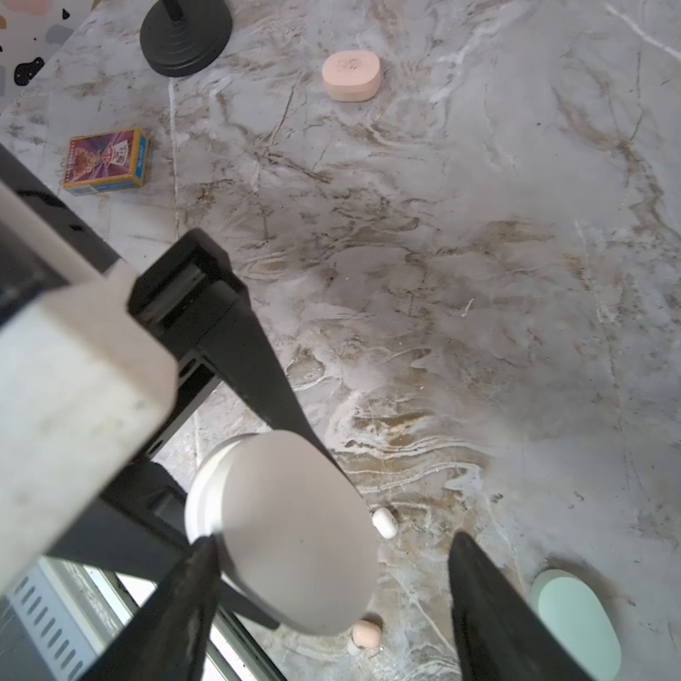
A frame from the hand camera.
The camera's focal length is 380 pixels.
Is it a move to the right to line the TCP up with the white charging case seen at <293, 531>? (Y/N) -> N.
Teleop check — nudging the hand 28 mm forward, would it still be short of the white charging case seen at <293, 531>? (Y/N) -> N.
